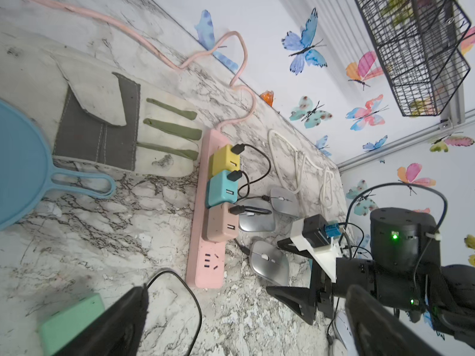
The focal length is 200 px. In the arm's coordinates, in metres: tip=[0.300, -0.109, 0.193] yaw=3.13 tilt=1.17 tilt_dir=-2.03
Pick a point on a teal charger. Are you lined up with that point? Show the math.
Teal charger: pixel (222, 189)
Going straight down, the gripper lands at: (116, 298)
Gap right in the image ≈ 0.070 m
Gap up in the image ≈ 0.114 m
Image right, in the arm's axes = (cos(yaw), sin(yaw)) = (cos(3.13), sin(3.13)) = (-1.000, 0.012)
Image up, in the arm's axes = (-sin(yaw), cos(yaw)) = (-0.012, -1.000)
Move = gap right × image right + gap up × image up = 0.070 × (-1.000, 0.012) + 0.114 × (-0.012, -1.000) = (-0.071, -0.113) m
Target = tip + move = (0.300, -0.109) + (-0.071, -0.113) = (0.229, -0.222) m
Length of the move = √((-0.071)² + (-0.113)²) = 0.133 m
Lined up (within 0.02 m)? 0.133 ≥ 0.02, so no
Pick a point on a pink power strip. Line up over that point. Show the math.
Pink power strip: pixel (206, 256)
Going straight down, the gripper lands at: (116, 298)
Gap right in the image ≈ 0.086 m
Gap up in the image ≈ 0.045 m
Image right, in the arm's axes = (cos(yaw), sin(yaw)) = (cos(3.13), sin(3.13)) = (-1.000, 0.012)
Image up, in the arm's axes = (-sin(yaw), cos(yaw)) = (-0.012, -1.000)
Move = gap right × image right + gap up × image up = 0.086 × (-1.000, 0.012) + 0.045 × (-0.012, -1.000) = (-0.087, -0.044) m
Target = tip + move = (0.300, -0.109) + (-0.087, -0.044) = (0.213, -0.153) m
Length of the move = √((-0.087)² + (-0.044)²) = 0.097 m
Already lined up (within 0.02 m)? 0.097 ≥ 0.02, so no
